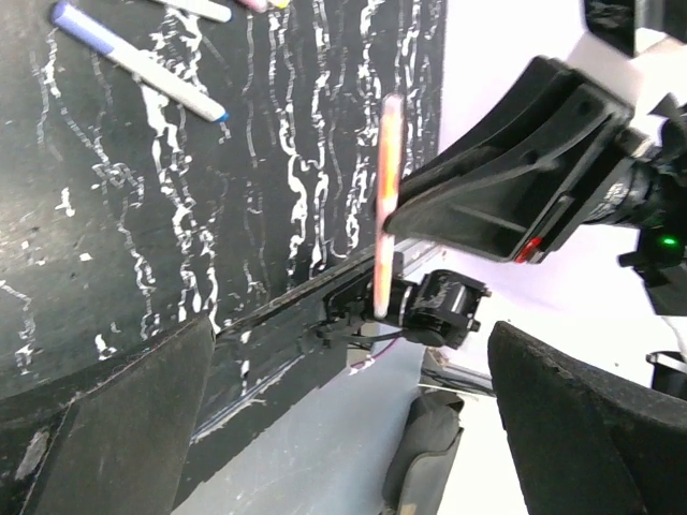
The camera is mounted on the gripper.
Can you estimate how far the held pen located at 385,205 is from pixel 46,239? 0.189m
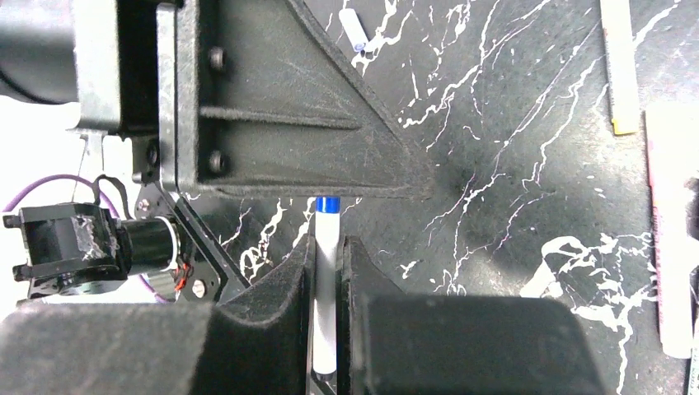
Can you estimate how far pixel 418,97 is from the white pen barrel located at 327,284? 0.159m
